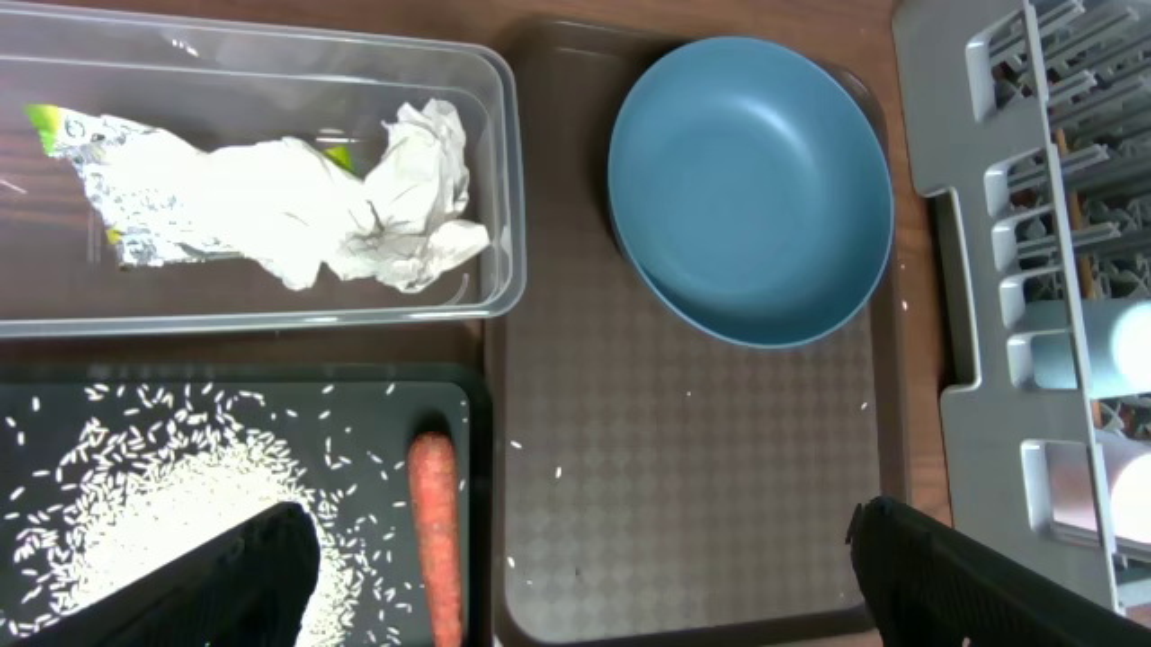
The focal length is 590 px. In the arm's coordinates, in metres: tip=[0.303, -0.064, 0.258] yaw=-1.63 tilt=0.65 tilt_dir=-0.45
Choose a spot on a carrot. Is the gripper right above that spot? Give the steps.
Carrot: at (428, 455)
Where the gripper would land: (451, 439)
Offset right in the image ≈ -0.015 m
Offset up in the image ≈ -0.007 m
Image right, in the arm's axes = (cos(yaw), sin(yaw)) = (cos(-1.63), sin(-1.63)) = (-0.059, -0.998)
Image up, in the arm's axes = (-sin(yaw), cos(yaw)) = (0.998, -0.059)
Move = offset right × image right + offset up × image up = -0.015 × (-0.059, -0.998) + (-0.007) × (0.998, -0.059) = (-0.006, 0.015) m
Goal = tip + move = (0.303, -0.064) + (-0.006, 0.015) = (0.297, -0.049) m
Length of the move = √((-0.006)² + 0.015²) = 0.016 m
Lined up (within 0.02 m)? 0.016 < 0.02, so yes
